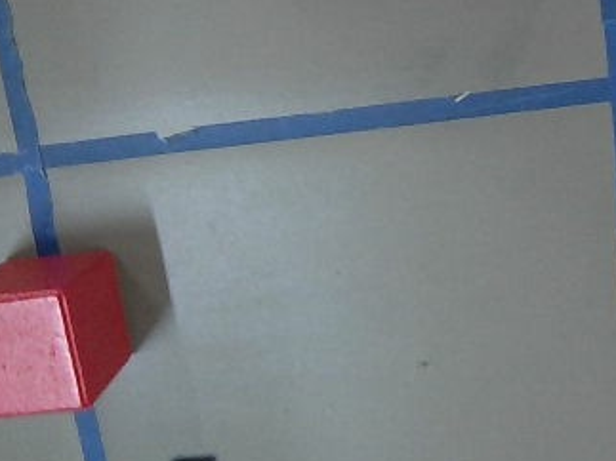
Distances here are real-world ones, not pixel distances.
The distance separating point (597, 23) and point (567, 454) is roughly 18.7 cm.
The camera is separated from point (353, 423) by 39.9 cm.
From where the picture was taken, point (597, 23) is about 33.1 cm away.
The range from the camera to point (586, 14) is 33.1 cm.
